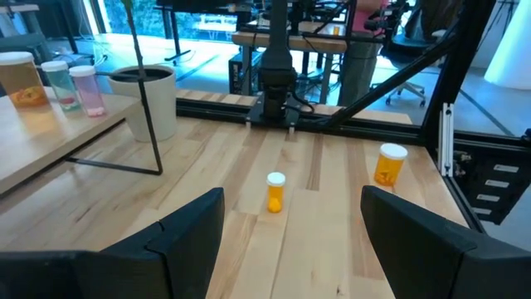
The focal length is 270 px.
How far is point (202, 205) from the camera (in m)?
0.09
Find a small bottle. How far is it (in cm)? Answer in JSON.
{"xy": [84, 71], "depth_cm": 33.3}
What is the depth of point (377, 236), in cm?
9.3
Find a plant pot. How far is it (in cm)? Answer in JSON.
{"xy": [159, 83], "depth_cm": 52.9}
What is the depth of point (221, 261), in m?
0.34
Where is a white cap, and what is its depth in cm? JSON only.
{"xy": [393, 150], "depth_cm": 46.6}
